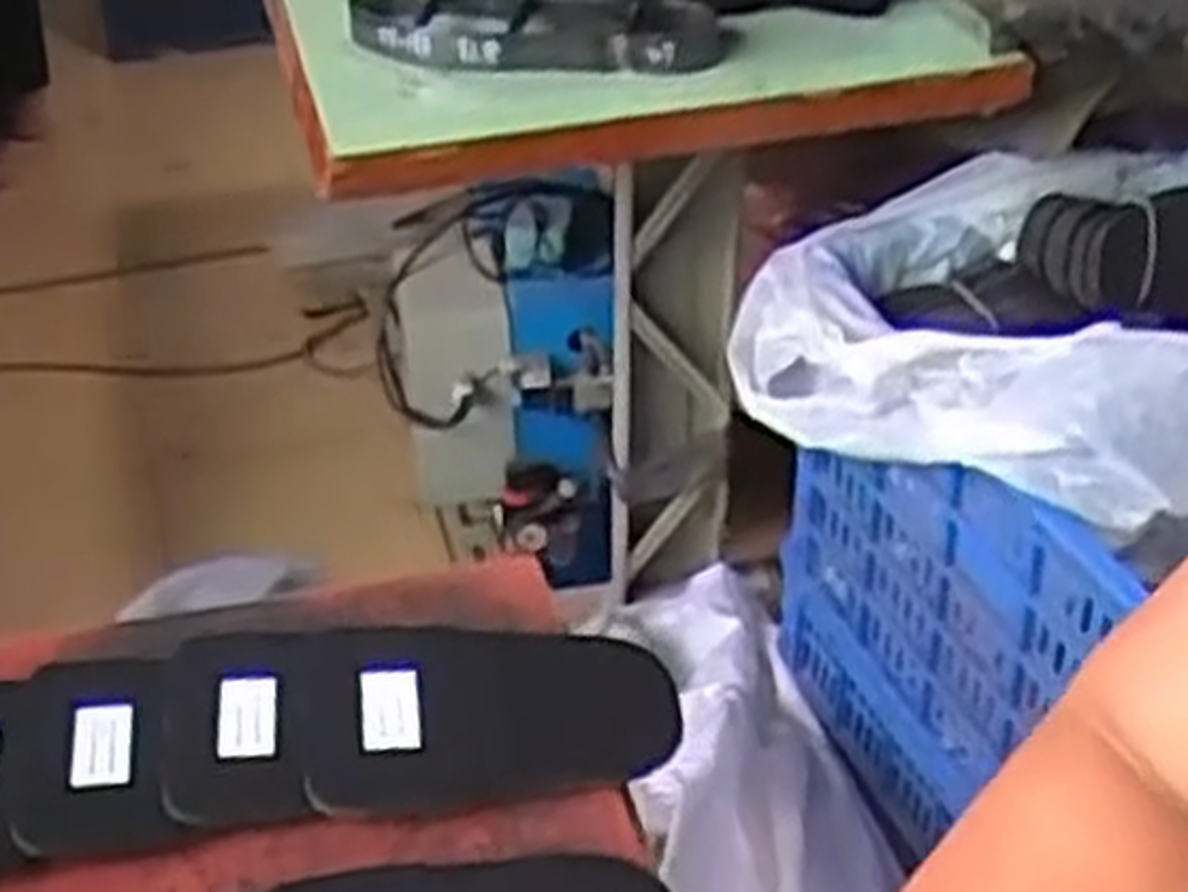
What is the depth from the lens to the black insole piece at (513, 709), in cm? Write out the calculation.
Edges: (303, 721), (681, 721)
Actual size across the view ≈ 14.2 cm
Size in pixels = 681 - 303 = 378 px
Focal length ≈ 1710 px
Depth = focal length * actual size / size in pixels = 1710 * 14.2 / 378 = 64.2 cm
